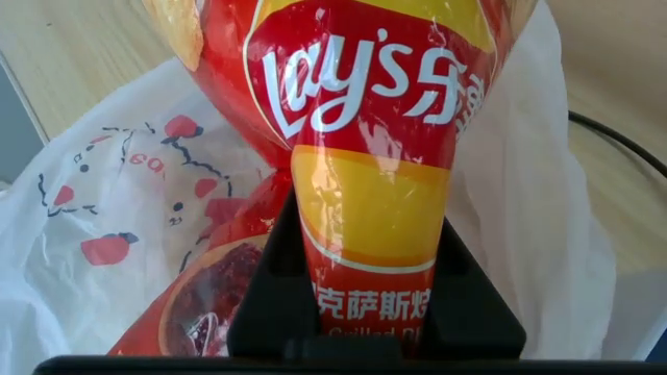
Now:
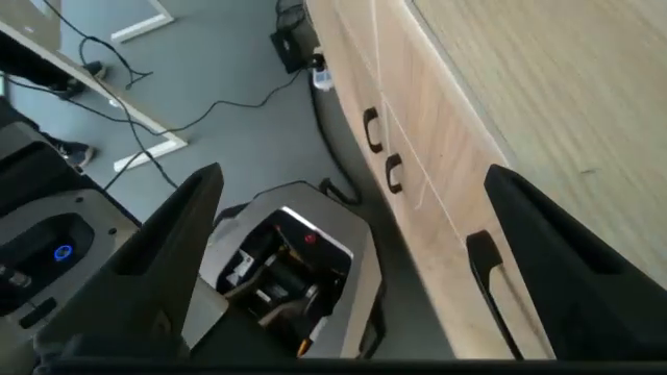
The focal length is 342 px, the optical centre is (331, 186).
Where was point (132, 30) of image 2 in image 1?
out of view
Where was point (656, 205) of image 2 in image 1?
out of view
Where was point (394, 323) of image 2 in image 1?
out of view
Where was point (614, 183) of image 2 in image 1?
out of view
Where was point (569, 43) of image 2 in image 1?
out of view
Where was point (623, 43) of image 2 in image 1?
out of view
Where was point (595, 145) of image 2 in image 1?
out of view
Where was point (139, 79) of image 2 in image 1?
out of view
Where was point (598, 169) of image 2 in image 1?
out of view
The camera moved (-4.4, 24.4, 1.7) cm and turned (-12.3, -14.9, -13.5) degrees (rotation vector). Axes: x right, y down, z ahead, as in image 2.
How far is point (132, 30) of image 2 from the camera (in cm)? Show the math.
In image 1: out of view, so can't triangulate
Depth by eye ≈ 139.6 cm
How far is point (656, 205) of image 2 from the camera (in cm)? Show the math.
In image 1: out of view, so can't triangulate
Depth by eye ≈ 14.5 cm
